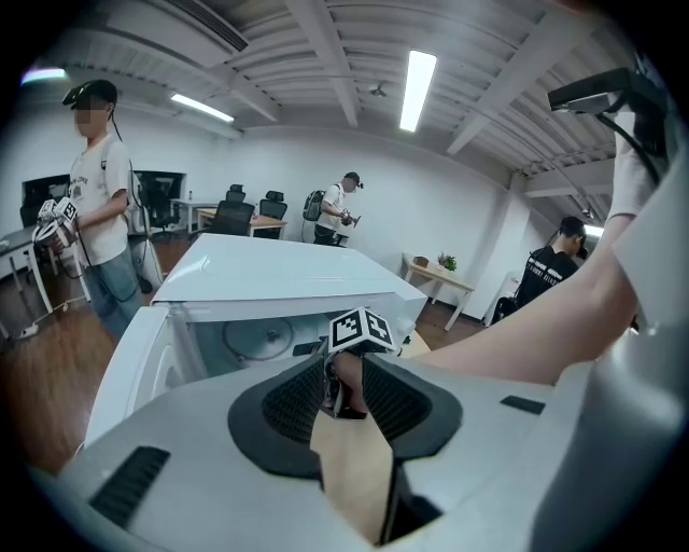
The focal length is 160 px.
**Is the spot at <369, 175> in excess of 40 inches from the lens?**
yes

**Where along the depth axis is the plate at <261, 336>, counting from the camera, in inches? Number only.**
14.3

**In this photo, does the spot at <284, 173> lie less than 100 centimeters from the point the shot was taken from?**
no

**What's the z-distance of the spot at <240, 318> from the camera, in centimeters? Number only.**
16.9

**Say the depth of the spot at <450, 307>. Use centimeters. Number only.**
297.3

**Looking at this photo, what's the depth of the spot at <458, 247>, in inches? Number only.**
102.1

